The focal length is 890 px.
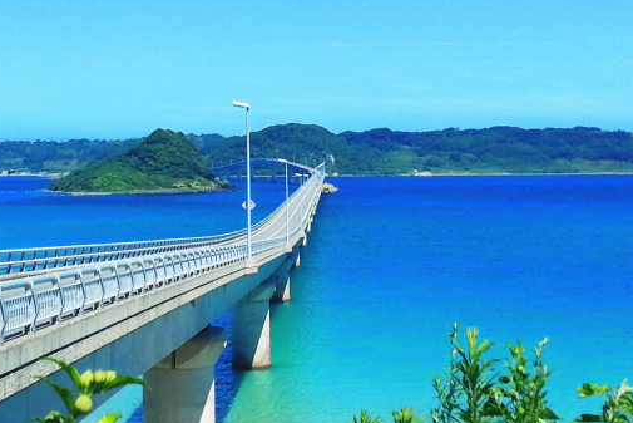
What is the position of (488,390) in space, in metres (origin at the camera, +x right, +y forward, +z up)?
(0.76, 4.24, -0.80)

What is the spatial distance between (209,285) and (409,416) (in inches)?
942

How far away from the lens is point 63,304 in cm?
1516

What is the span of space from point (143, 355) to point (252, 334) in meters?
22.5

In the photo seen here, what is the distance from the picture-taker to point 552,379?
39942 mm

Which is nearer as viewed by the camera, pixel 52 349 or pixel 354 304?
pixel 52 349

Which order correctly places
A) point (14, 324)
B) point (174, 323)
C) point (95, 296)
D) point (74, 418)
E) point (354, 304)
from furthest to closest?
point (354, 304)
point (174, 323)
point (95, 296)
point (14, 324)
point (74, 418)

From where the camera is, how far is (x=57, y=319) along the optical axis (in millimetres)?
14832

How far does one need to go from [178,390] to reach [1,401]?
14276mm

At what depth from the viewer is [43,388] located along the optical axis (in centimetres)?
1343

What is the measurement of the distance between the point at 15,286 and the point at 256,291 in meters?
28.7

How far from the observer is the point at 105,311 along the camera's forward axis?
55.2 feet

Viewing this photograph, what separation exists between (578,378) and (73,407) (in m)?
40.9

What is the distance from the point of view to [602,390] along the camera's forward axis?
4199 millimetres

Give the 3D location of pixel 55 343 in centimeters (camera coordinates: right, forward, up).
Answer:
(-417, 1396, -211)

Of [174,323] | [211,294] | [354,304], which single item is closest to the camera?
[174,323]

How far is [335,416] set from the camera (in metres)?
34.3

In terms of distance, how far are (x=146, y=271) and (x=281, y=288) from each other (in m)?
36.9

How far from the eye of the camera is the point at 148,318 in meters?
19.7

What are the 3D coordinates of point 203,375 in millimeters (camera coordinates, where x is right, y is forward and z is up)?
(-3406, 26675, -4872)

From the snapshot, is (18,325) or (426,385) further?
(426,385)

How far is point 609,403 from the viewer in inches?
166

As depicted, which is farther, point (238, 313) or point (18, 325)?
point (238, 313)
